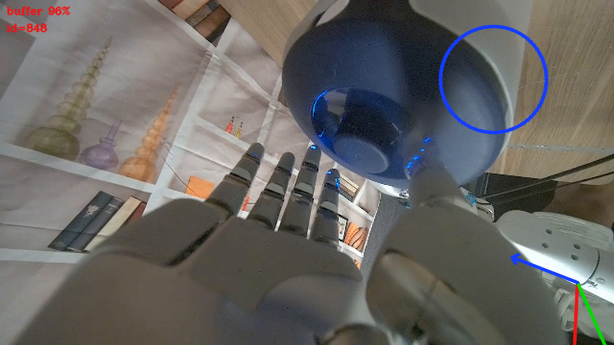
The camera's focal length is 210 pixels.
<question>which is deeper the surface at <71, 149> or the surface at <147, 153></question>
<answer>surface at <147, 153></answer>
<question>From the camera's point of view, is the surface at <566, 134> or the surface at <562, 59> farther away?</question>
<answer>surface at <566, 134></answer>
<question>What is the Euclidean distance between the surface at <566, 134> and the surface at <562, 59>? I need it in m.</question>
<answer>0.235</answer>
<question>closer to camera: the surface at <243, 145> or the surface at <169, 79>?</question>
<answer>surface at <169, 79></answer>
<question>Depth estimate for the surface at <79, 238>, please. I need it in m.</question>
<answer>0.376</answer>
